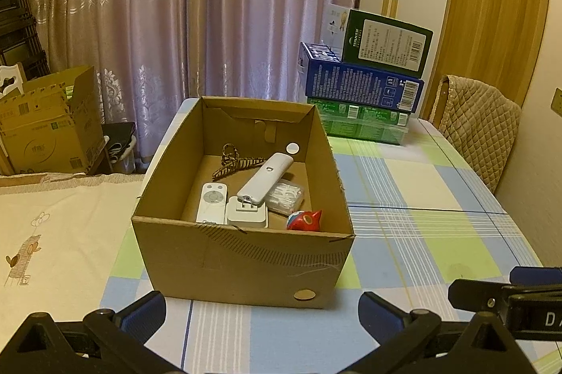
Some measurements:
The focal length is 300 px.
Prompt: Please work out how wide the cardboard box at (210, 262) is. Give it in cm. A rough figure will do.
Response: 22 cm

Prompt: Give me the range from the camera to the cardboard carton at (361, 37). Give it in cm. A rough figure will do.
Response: 52 cm

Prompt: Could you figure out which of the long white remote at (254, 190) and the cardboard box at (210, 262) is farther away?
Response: the long white remote

